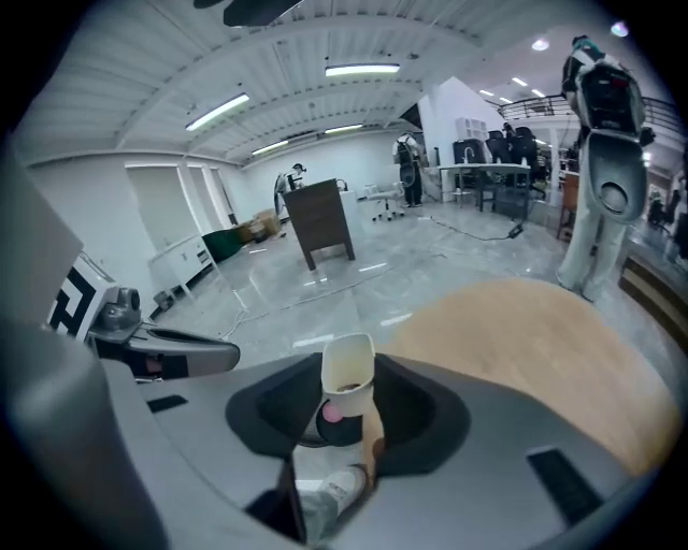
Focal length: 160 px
nearer the camera, the spot at x=393, y=215 or the spot at x=440, y=254 ... The spot at x=440, y=254
Distance (the spot at x=258, y=208, the spot at x=245, y=161) ... 1.75 m
the spot at x=258, y=208 or the spot at x=398, y=222 farther away ... The spot at x=258, y=208
the spot at x=446, y=204 / the spot at x=223, y=362 distance ... 3.66 m
the spot at x=393, y=215 to the spot at x=398, y=222 straight line ... 0.50 m
the spot at x=223, y=362 depth value ... 0.11 m
depth of the spot at x=446, y=204 ... 2.77 m
